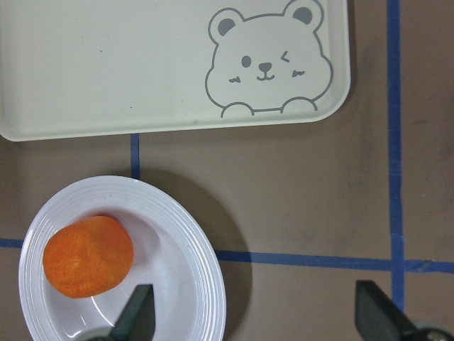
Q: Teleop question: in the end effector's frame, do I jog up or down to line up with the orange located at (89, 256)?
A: In the end effector's frame, the vertical direction toward the orange located at (89, 256) is down.
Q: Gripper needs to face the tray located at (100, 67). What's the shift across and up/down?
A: Shift 14.4 centimeters to the left and 14.7 centimeters up.
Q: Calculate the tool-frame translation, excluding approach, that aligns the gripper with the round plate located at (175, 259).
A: The in-plane displacement from the gripper axis to the round plate located at (175, 259) amounts to 6.3 centimeters to the left and 4.0 centimeters down.
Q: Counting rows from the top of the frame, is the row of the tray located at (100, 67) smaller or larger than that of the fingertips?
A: The row number is smaller for the tray located at (100, 67).
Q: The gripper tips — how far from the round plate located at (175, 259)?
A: About 16.7 centimeters straight-line.
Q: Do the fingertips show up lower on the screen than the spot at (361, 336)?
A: No.
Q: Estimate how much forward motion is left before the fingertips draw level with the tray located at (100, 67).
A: Approximately 18.9 centimeters.
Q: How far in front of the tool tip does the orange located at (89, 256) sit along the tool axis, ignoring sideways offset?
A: Roughly 11.2 centimeters ahead of the tips.
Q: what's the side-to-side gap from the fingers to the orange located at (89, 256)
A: 12.9 centimeters to the left, roughly.
